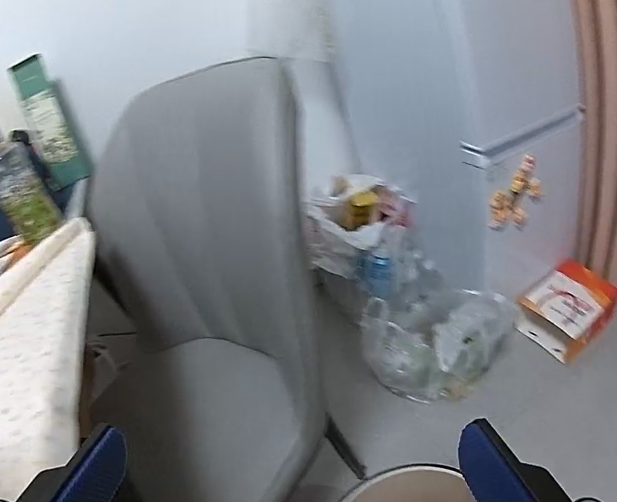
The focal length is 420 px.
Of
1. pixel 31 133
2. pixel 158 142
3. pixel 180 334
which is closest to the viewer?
pixel 158 142

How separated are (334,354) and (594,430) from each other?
30.86 inches

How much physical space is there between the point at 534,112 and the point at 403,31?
0.340 meters

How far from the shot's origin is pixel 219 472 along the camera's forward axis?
53.4cm

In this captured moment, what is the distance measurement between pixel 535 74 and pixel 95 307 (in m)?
1.378

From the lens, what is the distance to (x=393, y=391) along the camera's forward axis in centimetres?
105.4

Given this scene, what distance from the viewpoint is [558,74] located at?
819mm

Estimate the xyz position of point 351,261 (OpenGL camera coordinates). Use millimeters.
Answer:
(111, -28, -1105)

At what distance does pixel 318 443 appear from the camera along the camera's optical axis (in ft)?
1.909

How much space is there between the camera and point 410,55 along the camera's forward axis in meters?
0.831

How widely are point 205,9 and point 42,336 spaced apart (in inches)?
36.73

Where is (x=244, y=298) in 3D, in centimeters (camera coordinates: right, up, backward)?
(-10.2, -7.5, -66.6)

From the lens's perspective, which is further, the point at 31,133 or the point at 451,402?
the point at 451,402

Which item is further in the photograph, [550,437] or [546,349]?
[546,349]

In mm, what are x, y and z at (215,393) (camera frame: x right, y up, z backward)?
(-155, -234, -661)

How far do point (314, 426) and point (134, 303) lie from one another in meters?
0.423

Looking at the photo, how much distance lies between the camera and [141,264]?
0.726 metres

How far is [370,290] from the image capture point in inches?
41.74

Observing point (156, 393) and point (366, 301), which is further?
point (366, 301)

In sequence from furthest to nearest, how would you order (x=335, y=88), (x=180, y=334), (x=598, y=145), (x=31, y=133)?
1. (x=335, y=88)
2. (x=598, y=145)
3. (x=31, y=133)
4. (x=180, y=334)

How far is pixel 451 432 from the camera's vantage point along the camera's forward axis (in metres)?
0.929

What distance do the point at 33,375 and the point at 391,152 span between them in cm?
98.9

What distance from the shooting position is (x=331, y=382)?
3.796ft
